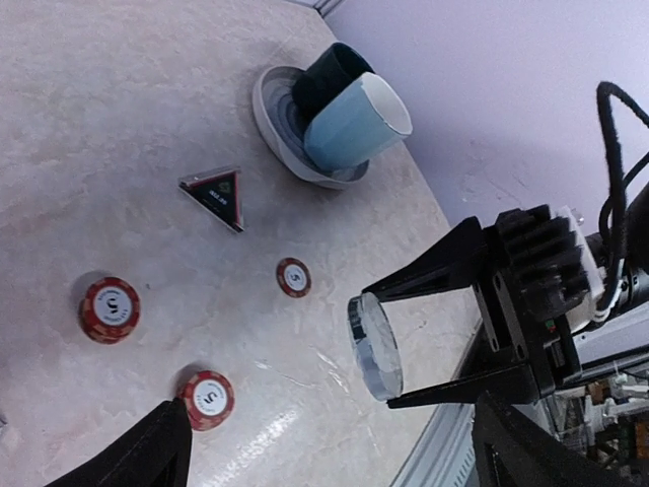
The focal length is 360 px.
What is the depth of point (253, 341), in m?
0.29
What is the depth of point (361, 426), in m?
0.33
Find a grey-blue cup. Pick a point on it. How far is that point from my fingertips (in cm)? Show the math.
Where the fingertips would meet: pixel (330, 421), depth: about 9.4 cm
Grey-blue cup: pixel (366, 119), depth: about 34.2 cm
Forward = object depth - fingertip depth = 34.2 - 9.4 = 24.8 cm
Right of the fingertips: about 3.9 cm
Down from the fingertips: about -17.5 cm
Distance = sqrt(forward^2 + right^2 + down^2) = sqrt(24.8^2 + 3.9^2 + (-17.5)^2) = 30.6 cm
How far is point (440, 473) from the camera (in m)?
0.38
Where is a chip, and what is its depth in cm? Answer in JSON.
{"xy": [208, 393], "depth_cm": 23.1}
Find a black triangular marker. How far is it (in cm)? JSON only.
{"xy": [215, 188], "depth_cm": 31.2}
